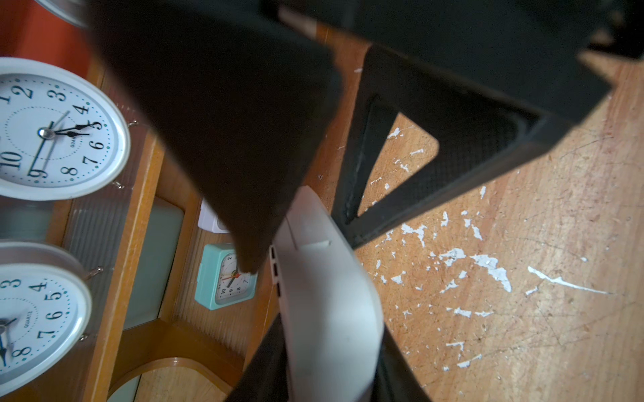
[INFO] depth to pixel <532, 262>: 19.7 centimetres
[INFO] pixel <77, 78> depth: 14.5 centimetres
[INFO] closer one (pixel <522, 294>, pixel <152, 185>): pixel <152, 185>
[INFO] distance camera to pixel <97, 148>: 16.4 centimetres
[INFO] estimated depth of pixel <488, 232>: 21.1 centimetres
